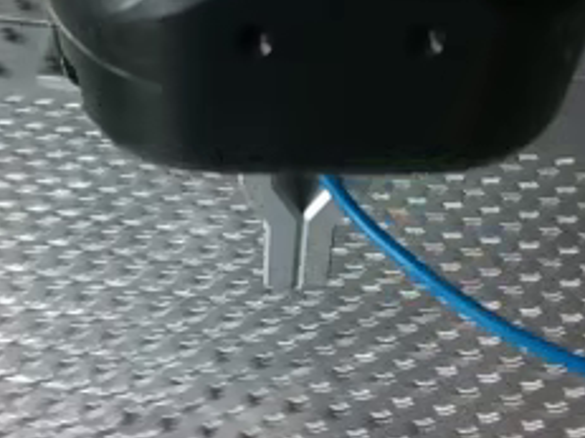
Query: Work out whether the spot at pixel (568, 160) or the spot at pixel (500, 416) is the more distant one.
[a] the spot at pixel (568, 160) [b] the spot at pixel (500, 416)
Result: a
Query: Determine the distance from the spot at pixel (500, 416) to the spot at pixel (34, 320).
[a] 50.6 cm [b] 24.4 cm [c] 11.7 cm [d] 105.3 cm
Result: b
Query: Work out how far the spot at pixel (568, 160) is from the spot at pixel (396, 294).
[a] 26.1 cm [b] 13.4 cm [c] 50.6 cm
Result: b
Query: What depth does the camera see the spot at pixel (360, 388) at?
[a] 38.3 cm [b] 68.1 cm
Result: a
